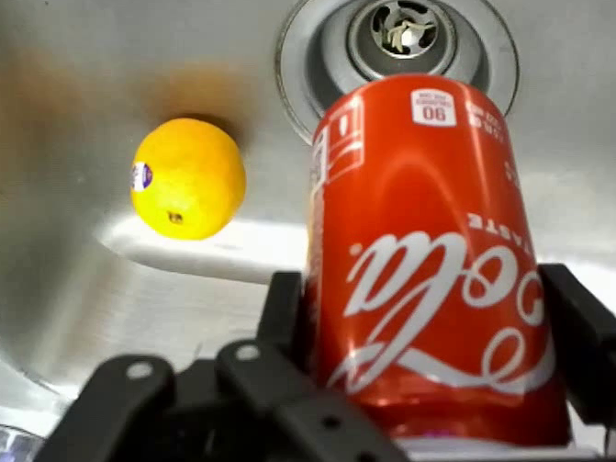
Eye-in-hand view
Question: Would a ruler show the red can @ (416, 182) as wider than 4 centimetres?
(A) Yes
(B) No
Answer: (A) Yes

